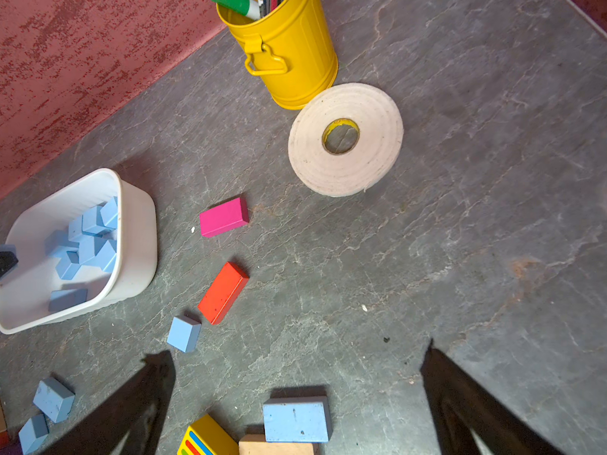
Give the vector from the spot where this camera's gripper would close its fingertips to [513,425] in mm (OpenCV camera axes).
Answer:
(53, -4, -32)

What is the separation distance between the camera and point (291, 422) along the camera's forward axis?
22.9 cm

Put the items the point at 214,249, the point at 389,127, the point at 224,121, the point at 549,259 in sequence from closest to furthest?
the point at 549,259
the point at 389,127
the point at 214,249
the point at 224,121

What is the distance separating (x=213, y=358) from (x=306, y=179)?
0.212m

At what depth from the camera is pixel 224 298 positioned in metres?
0.279

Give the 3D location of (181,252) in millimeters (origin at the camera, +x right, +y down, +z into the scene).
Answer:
(-161, 31, 332)

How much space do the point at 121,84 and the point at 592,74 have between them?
621mm

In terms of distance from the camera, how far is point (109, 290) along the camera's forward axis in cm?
27.3

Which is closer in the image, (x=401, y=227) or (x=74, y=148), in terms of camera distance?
(x=401, y=227)

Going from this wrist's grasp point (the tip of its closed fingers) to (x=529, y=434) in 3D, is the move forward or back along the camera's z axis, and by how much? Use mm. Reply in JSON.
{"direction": "back", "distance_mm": 34}

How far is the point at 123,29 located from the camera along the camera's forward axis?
0.369 meters

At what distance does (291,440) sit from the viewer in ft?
0.744

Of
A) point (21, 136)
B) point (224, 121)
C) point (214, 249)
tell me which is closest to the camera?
point (214, 249)

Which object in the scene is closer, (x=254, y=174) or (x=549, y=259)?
(x=549, y=259)

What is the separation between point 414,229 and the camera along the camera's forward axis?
0.802 feet

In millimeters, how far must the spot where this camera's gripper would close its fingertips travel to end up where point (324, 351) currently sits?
165

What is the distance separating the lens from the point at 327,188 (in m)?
0.272

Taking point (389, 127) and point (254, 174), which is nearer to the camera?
point (389, 127)

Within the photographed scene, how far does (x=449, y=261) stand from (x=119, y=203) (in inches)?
14.00

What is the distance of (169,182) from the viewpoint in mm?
366

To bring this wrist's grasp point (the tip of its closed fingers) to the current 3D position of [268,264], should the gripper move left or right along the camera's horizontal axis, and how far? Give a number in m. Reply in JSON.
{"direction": "left", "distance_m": 0.037}

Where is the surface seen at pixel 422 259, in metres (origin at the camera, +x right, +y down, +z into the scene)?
(0.108, 0.027, 0.237)

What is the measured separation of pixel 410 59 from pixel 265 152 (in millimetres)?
189

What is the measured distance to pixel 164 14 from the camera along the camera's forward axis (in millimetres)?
373

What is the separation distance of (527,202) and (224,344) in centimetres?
31.6

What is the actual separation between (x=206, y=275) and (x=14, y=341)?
0.399 m

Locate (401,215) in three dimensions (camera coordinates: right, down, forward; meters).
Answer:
(0.095, -0.011, 0.250)
